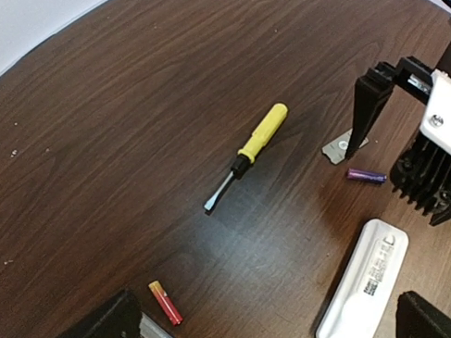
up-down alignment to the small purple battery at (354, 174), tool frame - 2.7 inches down.
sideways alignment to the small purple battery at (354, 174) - 3.6 inches to the right.
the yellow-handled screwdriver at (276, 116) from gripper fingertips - 10.6 inches.
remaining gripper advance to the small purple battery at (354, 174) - 8.8 inches.
